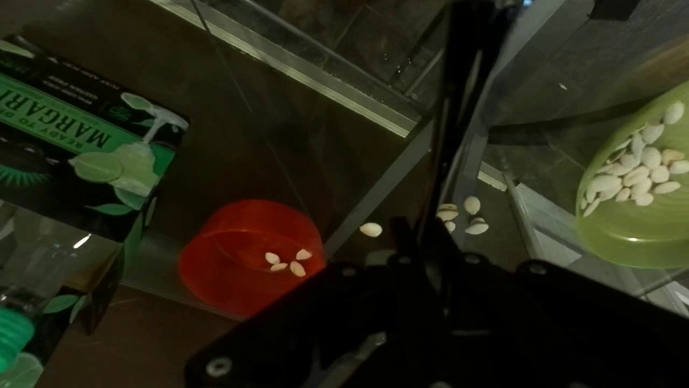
Estimate the distance from the camera to the red bowl at pixel (258, 215).
299 millimetres
What is the depth value of the spot at pixel (565, 141)?
305 millimetres
How far does the camera sit from the spot at pixel (338, 258)?
387 millimetres
Which one is more in the foreground, the spot at pixel (38, 224) or the spot at pixel (610, 115)?
The spot at pixel (38, 224)
the spot at pixel (632, 109) or the spot at pixel (32, 212) nearer to camera
The spot at pixel (32, 212)
